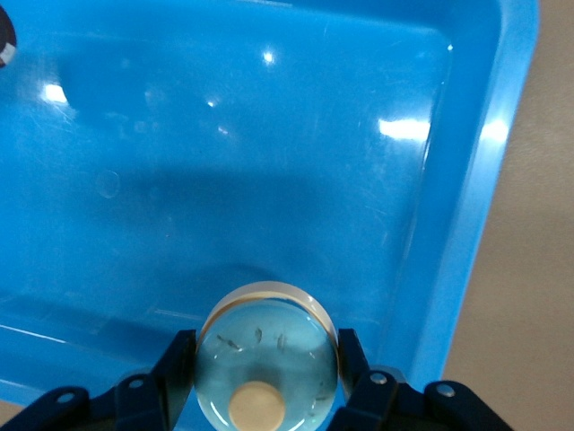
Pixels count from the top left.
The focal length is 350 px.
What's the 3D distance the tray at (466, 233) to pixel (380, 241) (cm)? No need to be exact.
About 4 centimeters, straight-line.

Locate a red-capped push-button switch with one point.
I don't see the red-capped push-button switch anywhere in the frame.

